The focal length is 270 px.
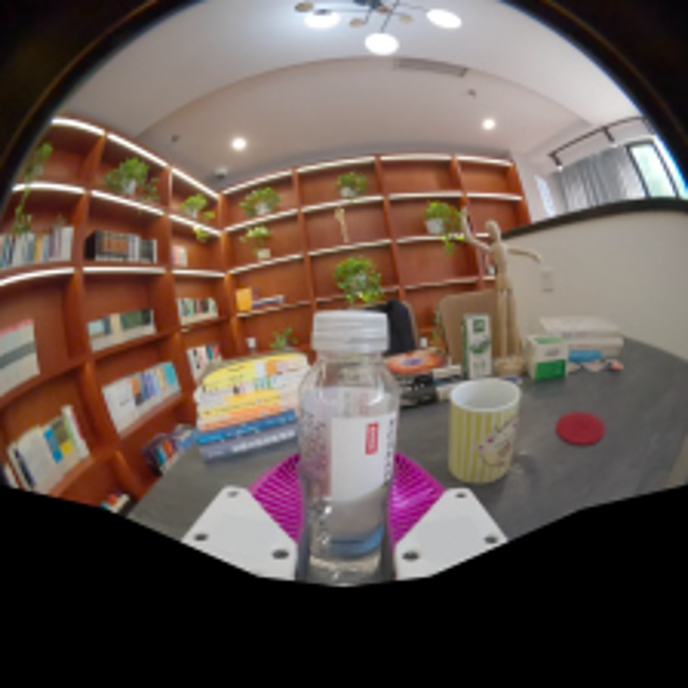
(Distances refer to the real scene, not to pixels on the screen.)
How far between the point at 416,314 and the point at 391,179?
1418mm

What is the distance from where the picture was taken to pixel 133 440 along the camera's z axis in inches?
46.41

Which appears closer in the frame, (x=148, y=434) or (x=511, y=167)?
(x=148, y=434)

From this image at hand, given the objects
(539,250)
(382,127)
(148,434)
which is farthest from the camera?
(382,127)

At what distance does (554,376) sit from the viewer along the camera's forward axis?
1.361 ft

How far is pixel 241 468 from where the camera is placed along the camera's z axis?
330 millimetres

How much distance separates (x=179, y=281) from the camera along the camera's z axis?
6.459 ft

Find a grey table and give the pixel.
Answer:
(600, 462)

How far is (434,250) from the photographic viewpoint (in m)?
2.45

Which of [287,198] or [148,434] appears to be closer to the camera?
[148,434]

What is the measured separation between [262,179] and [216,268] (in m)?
1.05

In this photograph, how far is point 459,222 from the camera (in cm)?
216.6

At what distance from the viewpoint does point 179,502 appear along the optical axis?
24.5cm

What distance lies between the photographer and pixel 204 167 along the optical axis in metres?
1.84

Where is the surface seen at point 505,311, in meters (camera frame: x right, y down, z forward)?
(0.331, -0.064, 0.484)

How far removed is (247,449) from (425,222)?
2.62m

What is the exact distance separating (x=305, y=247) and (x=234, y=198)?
105.3 cm

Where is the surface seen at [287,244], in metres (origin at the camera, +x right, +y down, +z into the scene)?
(-0.592, -0.994, 2.547)
